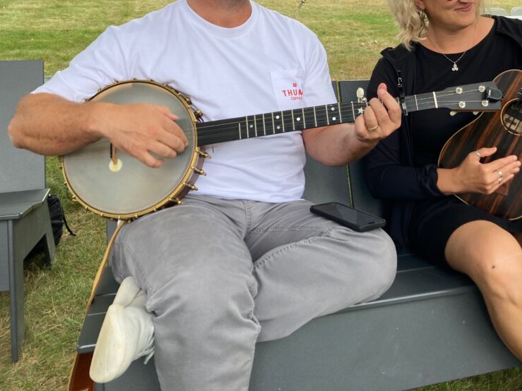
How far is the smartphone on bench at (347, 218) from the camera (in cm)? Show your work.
Edges: (313, 205), (379, 228)
Real size ≈ 22.6 cm
Apparent size = √((379 - 313)² + (228 - 205)²) = 70 px
Focal length ≈ 600 px
Distance = focal length · real size / apparent size = 600 · 22.6 / 70 = 193.7 cm
